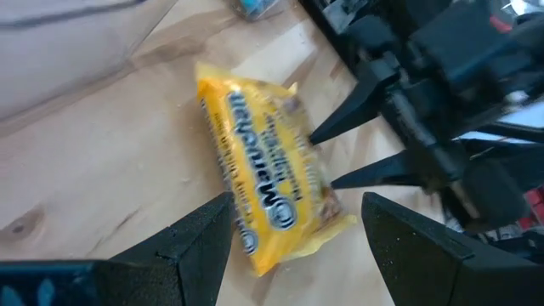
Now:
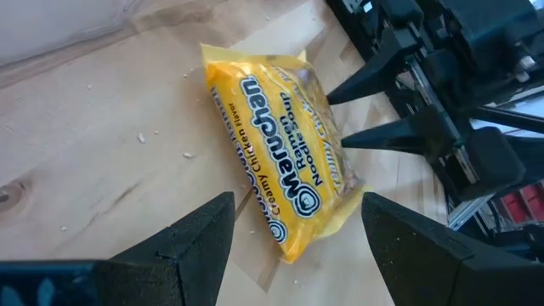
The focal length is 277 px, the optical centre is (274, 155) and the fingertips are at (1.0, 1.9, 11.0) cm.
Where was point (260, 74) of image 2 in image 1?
[247, 93]
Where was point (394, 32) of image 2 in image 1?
[370, 64]
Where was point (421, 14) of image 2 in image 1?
[397, 43]
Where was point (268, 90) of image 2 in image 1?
[253, 107]
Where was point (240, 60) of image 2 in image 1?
[229, 79]
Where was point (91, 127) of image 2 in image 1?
[93, 159]
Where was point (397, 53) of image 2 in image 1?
[376, 85]
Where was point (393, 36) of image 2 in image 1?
[369, 68]
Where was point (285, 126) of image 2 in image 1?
[266, 140]
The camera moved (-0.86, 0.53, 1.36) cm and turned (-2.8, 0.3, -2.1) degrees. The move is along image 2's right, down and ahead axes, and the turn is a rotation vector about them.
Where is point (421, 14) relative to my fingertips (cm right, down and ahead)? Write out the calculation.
Same point in image 1: (397, 43)
Lens distortion: small
Corrected for the turn = (397, 43) rotated by (2.8, -0.3, 2.1) degrees = (402, 32)
Parallax in x = 402 - 421 = -19 px
Pixels from centre = 402 - 274 = 128 px
Depth = (focal length · move right - pixels from centre · move ahead) / parallax = (277 · (-0.86) - 128 · 1.36) / (-19) = (-238.22 - 174.08) / (-19) = -412.3 / (-19) = 21.7 cm
Right of the camera ≈ 11.7 cm
Down from the camera ≈ -11.2 cm
From the fingertips = (right, down, depth) - fingertips = (11.7, -11.2, 21.7) - (1.0, 1.9, 11.0) = (10.7, -13.1, 10.7) cm
If I closed now, would that point be between the fingertips? no
